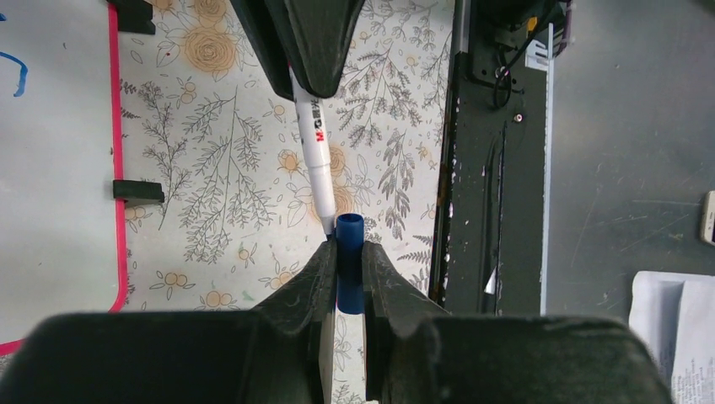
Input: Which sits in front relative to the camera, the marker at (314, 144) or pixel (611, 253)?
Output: the marker at (314, 144)
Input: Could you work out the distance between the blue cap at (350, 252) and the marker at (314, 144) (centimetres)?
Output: 4.3 cm
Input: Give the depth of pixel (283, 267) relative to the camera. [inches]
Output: 12.5 in
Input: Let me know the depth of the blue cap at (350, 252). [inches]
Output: 5.4 in
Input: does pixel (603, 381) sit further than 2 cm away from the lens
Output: yes
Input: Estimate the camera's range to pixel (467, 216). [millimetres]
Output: 379 mm
